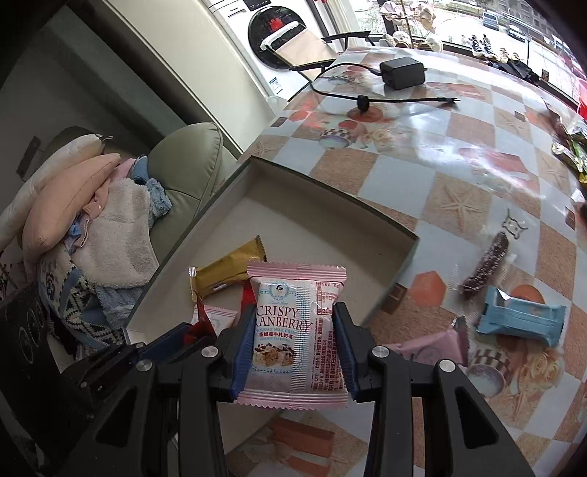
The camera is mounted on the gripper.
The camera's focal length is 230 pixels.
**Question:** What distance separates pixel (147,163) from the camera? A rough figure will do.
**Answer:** 0.63 m

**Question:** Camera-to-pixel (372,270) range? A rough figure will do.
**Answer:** 0.18 m

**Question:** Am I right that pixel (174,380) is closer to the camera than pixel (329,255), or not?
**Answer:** Yes

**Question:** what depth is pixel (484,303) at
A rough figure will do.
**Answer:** 0.13 m

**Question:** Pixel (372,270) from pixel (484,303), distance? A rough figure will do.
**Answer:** 0.10 m

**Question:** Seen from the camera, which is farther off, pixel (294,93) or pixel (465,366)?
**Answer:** Pixel (294,93)

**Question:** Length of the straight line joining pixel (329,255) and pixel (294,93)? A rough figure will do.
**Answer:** 1.49 m

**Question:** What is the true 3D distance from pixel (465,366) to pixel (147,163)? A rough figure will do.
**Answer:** 0.92 m

